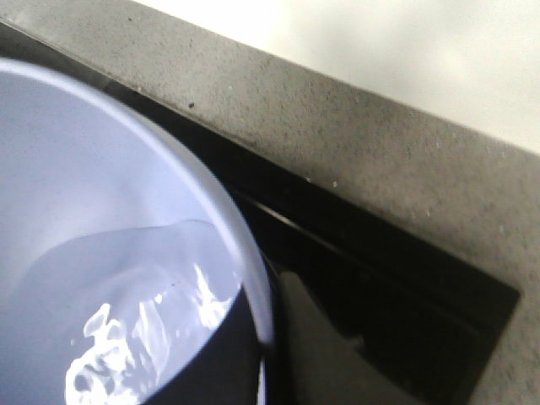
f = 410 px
Query: More than 2 inches between the camera and the point at (77, 259)? Write 1 for yes and 0 for no.
Result: 1
Query: Please tell me whether the point at (419, 206) or the point at (139, 272) is farther from the camera. Answer in a sentence.
Result: Of the point at (419, 206) and the point at (139, 272), the one farther from the camera is the point at (419, 206).
Query: Which of the point at (316, 45) and the point at (185, 162) is at the front, depth-wise? Answer in a sentence.
Result: Comparing the point at (316, 45) with the point at (185, 162), the nearer to the camera is the point at (185, 162).
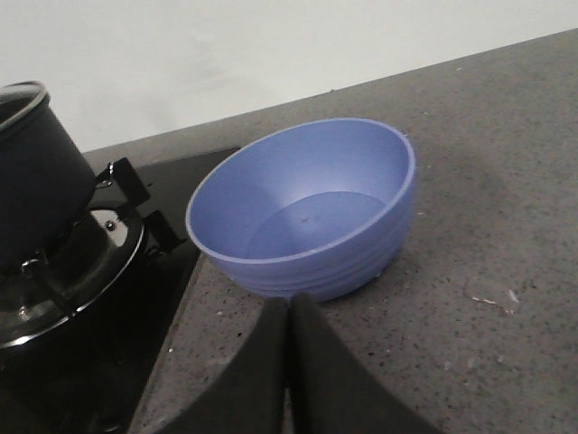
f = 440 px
Query: More than 30 inches between the camera and the point at (57, 194)? Write 1 for yes and 0 for no.
Result: 0
Query: Please tell me whether the point at (325, 90) or the point at (200, 342) is farther from the camera. Answer in a sentence.
Result: Of the point at (325, 90) and the point at (200, 342), the one farther from the camera is the point at (325, 90).
Query: Which of the point at (69, 114) and the point at (487, 375) is at the front, depth-wise? Answer in a sentence.
Result: Comparing the point at (69, 114) with the point at (487, 375), the nearer to the camera is the point at (487, 375).
